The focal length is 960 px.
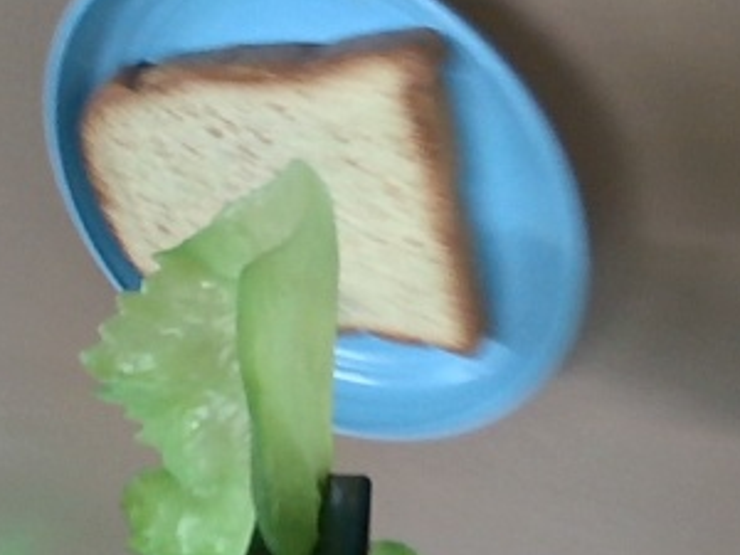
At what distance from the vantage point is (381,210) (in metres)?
0.31

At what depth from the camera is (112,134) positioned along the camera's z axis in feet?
1.03

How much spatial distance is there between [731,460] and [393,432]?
12.4 centimetres

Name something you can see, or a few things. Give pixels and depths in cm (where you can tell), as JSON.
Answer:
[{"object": "toast", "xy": [331, 159]}, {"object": "lettuce", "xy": [228, 373], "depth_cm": 15.0}]

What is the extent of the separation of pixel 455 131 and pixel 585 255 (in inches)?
2.70

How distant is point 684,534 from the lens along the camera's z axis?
384 millimetres

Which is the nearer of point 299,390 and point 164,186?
point 299,390

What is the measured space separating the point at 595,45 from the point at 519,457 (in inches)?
7.32

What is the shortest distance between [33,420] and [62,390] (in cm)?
4.3

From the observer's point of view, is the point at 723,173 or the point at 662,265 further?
the point at 662,265

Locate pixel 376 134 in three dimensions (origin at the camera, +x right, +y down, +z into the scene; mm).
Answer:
(2, -44, 289)

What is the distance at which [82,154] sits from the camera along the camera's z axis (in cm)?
33.8

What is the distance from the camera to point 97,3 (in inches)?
12.17

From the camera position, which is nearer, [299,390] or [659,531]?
[299,390]

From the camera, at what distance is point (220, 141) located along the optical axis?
0.31 meters

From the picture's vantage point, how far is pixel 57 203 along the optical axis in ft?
1.37

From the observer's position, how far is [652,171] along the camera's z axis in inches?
11.59

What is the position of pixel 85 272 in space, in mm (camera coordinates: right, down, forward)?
(-130, -3, 439)
